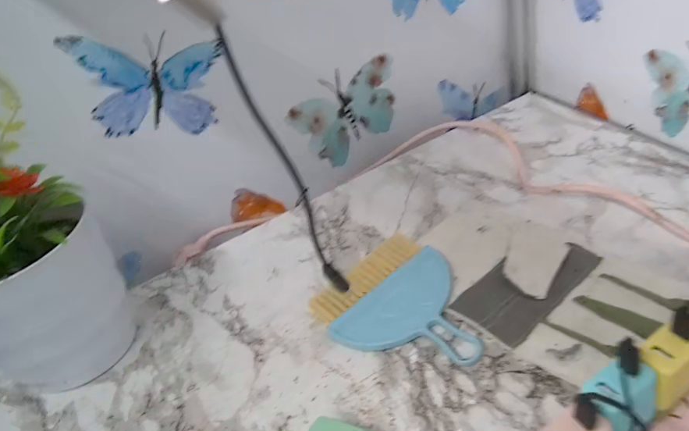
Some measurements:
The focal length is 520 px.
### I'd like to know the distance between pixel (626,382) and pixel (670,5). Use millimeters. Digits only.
445

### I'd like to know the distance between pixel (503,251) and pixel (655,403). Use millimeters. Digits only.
220

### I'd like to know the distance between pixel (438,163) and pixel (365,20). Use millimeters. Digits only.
179

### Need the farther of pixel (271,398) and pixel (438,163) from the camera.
pixel (438,163)

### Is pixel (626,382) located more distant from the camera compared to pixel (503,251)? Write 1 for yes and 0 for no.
0

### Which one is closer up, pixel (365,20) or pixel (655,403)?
pixel (655,403)

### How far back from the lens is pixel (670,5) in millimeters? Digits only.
527

